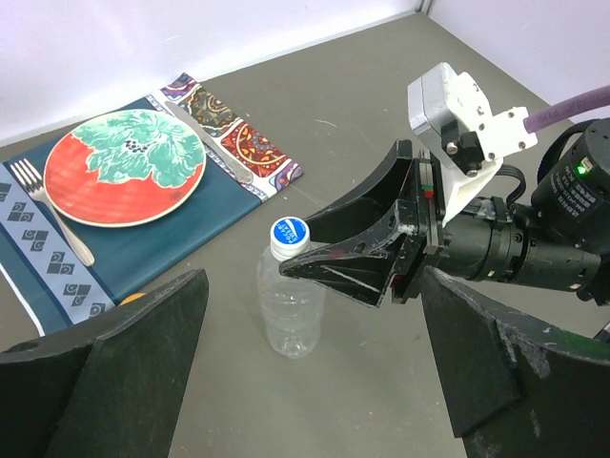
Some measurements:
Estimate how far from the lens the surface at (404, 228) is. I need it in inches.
8.1 inches.

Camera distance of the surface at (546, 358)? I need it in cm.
7.0 centimetres.

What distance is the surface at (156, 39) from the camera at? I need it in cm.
61.0 centimetres.

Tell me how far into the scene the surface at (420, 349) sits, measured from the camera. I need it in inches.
18.1 inches.

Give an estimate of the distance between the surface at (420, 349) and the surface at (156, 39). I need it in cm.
62.4 centimetres.

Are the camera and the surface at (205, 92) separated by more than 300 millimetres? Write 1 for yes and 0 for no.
1

